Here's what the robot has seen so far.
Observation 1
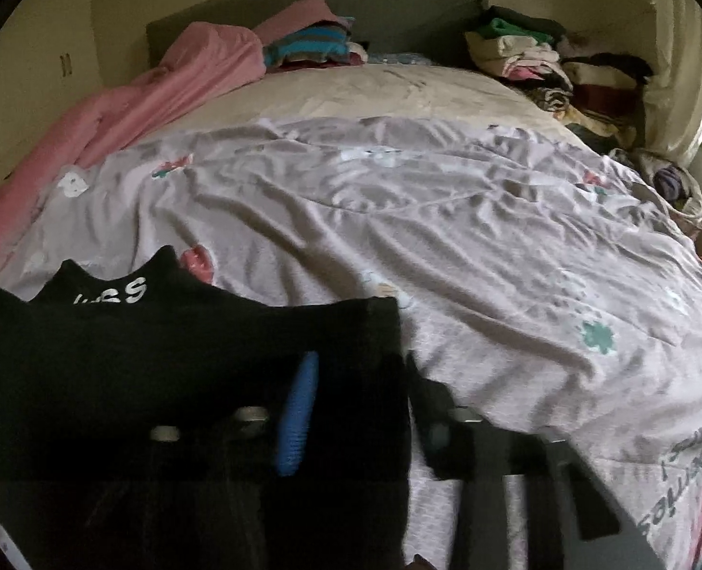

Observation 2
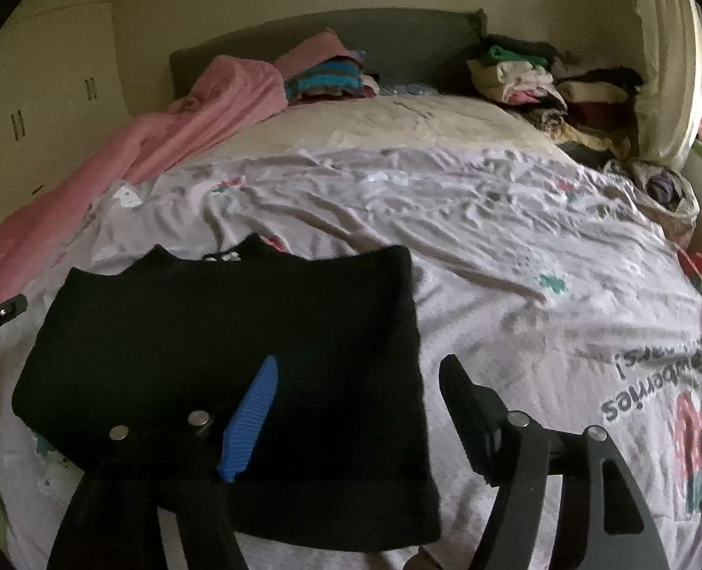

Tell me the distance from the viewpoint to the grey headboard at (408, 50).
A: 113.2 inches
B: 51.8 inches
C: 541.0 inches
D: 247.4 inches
B
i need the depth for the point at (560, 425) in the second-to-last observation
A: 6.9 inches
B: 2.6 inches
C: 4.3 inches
C
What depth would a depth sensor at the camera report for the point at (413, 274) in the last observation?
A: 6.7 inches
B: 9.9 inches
B
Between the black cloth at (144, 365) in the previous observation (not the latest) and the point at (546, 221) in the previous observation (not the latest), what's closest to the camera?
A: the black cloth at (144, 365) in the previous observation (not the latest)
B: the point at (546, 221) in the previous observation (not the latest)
A
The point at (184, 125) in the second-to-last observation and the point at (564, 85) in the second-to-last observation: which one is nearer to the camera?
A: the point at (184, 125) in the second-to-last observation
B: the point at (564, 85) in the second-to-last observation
A
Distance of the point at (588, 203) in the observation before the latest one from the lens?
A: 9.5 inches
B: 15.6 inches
A
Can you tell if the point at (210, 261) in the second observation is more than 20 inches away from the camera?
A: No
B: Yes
A
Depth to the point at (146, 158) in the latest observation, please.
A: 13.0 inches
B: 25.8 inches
B
